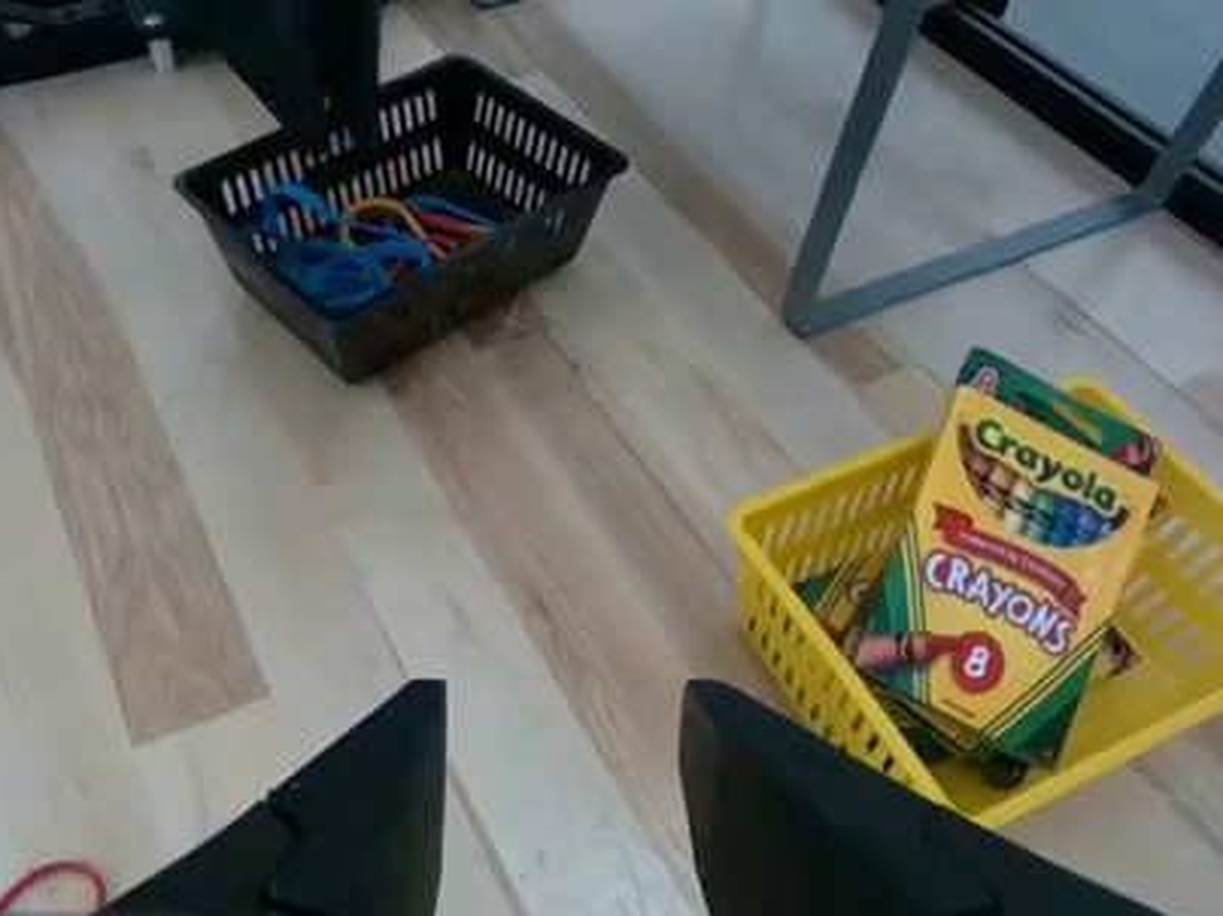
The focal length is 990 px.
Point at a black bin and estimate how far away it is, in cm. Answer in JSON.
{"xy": [481, 147], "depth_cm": 46.5}
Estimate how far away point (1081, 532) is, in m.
0.297
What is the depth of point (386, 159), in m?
0.454
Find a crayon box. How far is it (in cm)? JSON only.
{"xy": [993, 596], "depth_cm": 28.9}
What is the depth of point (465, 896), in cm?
29.0
